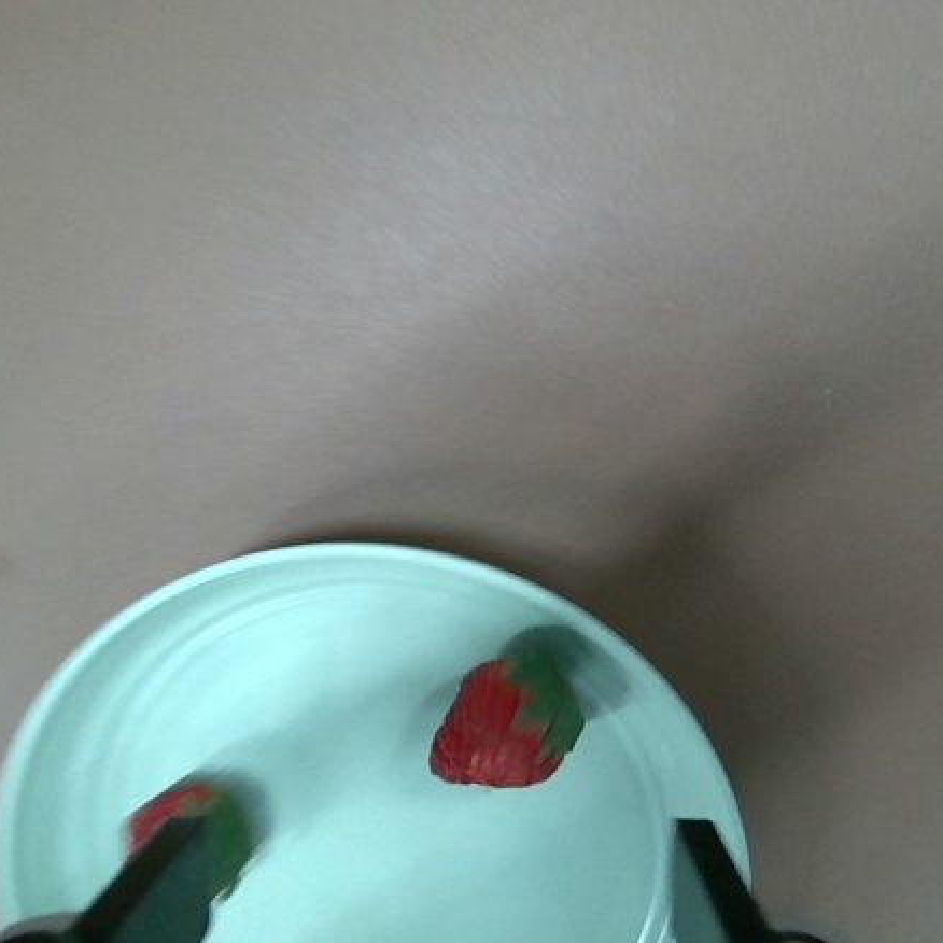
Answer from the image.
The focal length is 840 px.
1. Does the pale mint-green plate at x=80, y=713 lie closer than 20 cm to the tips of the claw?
Yes
